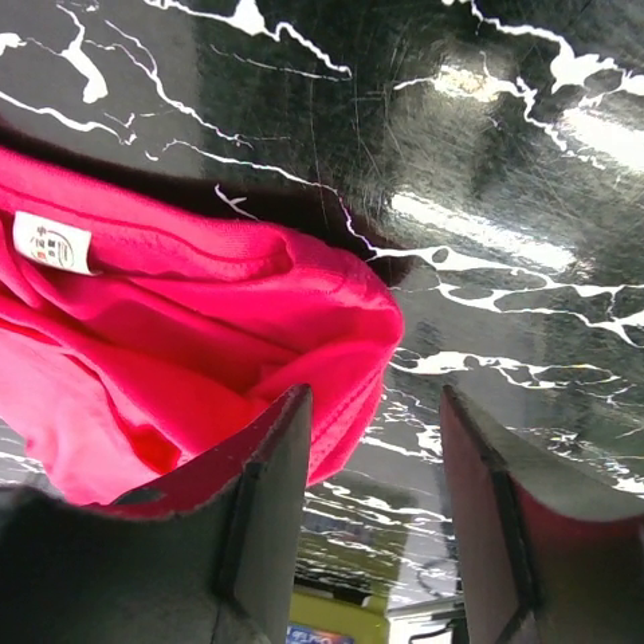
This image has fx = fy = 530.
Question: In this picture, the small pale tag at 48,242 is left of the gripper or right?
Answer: Left.

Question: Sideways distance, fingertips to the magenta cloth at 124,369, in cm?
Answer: 9.5cm to the left.

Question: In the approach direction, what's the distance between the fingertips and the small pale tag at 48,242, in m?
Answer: About 0.055m.

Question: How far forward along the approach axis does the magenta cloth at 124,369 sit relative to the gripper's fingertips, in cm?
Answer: About 3.3cm.

